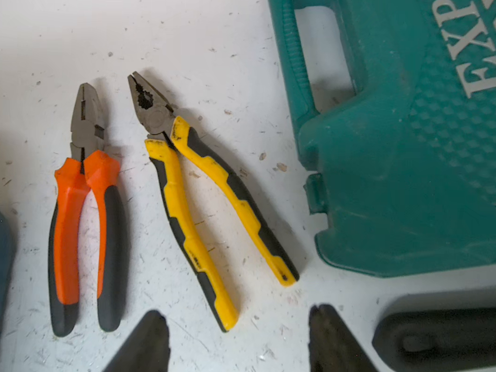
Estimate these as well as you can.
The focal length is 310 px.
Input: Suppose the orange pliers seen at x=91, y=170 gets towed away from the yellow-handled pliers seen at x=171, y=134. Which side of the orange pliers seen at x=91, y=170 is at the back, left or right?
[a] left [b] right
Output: [b]
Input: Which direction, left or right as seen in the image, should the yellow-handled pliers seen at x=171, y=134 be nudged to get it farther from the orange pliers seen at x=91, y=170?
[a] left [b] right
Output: [b]
